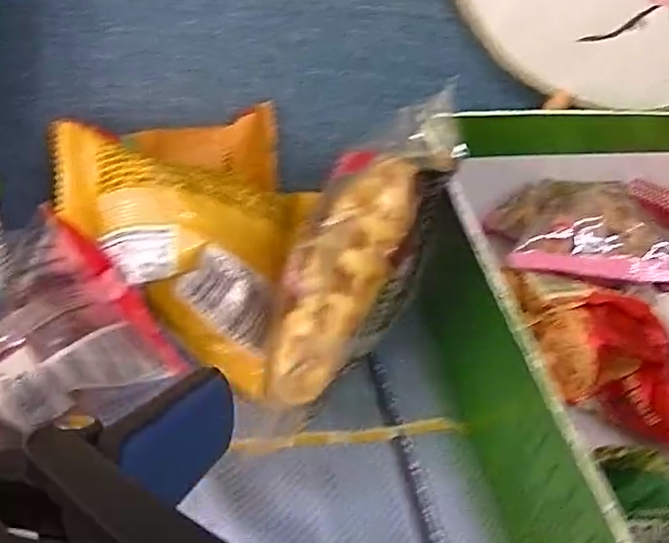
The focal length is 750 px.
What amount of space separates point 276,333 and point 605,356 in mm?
107

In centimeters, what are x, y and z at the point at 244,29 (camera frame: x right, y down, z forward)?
(-3.7, -9.2, 27.5)

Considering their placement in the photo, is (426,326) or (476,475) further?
(426,326)

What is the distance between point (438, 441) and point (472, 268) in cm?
6.4

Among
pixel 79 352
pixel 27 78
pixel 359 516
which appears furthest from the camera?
pixel 27 78

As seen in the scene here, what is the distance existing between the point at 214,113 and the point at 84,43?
0.199 feet

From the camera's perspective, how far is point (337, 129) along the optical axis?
0.305 meters

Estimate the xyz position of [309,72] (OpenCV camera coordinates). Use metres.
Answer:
(-0.011, -0.079, 0.290)

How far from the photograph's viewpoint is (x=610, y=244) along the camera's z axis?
27.4 centimetres

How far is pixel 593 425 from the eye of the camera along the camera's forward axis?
253 mm

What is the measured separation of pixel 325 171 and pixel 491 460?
0.467ft

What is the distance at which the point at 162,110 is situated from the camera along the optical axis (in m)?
0.286

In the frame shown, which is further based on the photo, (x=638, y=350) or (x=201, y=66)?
(x=201, y=66)

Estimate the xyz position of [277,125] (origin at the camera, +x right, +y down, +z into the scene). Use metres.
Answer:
(-0.024, -0.059, 0.299)

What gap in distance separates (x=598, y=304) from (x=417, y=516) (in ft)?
0.309

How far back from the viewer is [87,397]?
0.696 ft

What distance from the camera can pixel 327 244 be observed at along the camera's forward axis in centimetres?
20.9

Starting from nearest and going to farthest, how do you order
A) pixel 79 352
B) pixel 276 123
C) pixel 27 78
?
pixel 79 352 < pixel 27 78 < pixel 276 123

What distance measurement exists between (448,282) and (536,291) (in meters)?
0.032

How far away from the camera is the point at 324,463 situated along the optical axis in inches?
9.58

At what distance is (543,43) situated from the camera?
0.952 ft

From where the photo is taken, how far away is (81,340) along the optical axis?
0.208 meters

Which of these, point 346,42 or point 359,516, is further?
point 346,42
